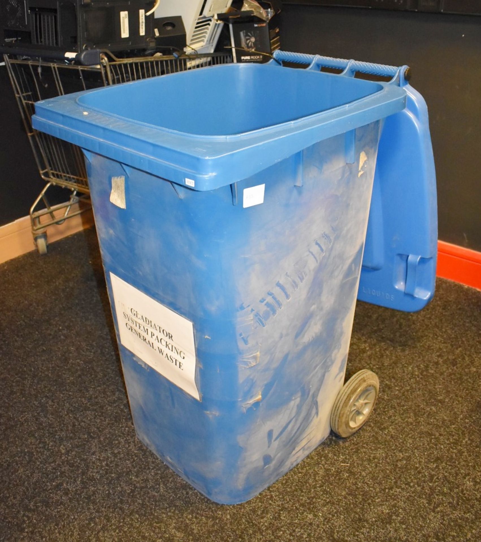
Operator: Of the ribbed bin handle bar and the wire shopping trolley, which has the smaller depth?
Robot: The ribbed bin handle bar
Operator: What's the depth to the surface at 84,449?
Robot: 2.45 m
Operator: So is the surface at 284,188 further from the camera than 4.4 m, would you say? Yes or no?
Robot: No
